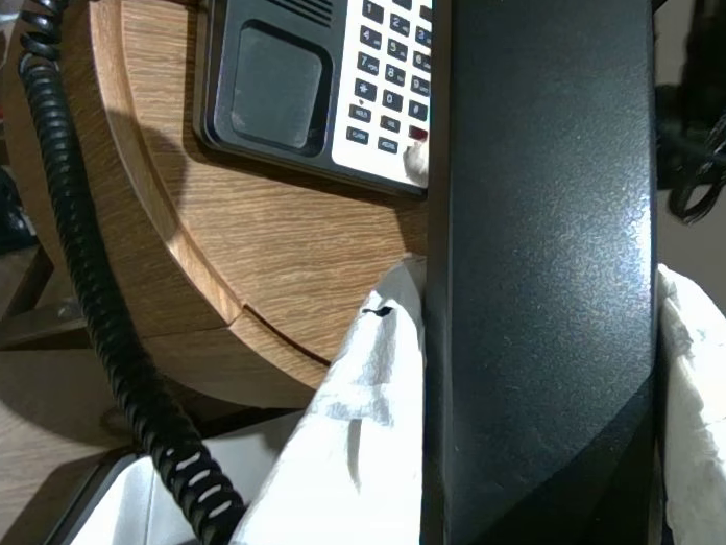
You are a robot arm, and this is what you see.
Which is closer: the phone handset at column 543, row 193, the point at column 236, row 4? the phone handset at column 543, row 193
Compare the point at column 525, row 265 with the point at column 93, row 18: which one is closer to the camera? the point at column 525, row 265
Say how far the phone handset at column 543, row 193 is from the point at column 363, row 218. (in millimeters) ~344 millimeters
Tell me the distance from the viewpoint to the point at column 363, row 218. (in millimeters) ~434 millimeters
